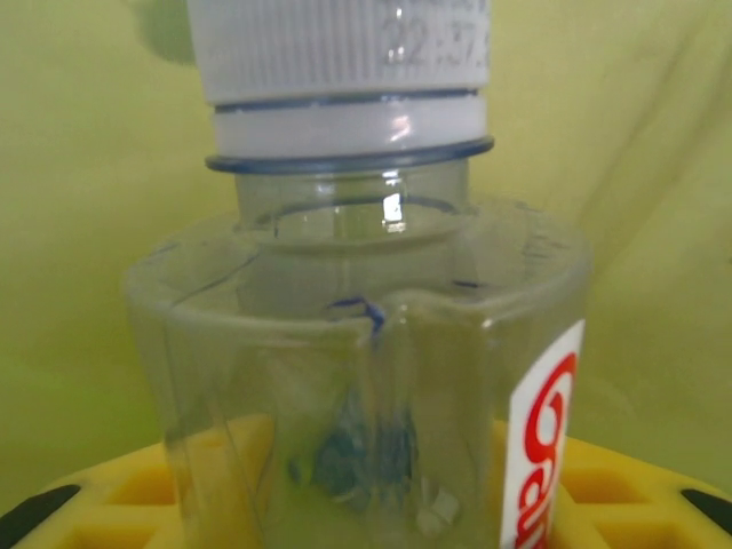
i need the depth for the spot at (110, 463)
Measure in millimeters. about 70 millimeters
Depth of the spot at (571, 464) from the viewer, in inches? about 2.8 inches
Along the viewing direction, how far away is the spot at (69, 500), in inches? about 2.4 inches
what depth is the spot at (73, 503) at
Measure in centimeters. about 5.9 centimeters
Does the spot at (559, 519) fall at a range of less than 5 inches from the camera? yes
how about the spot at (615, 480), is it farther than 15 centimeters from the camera no
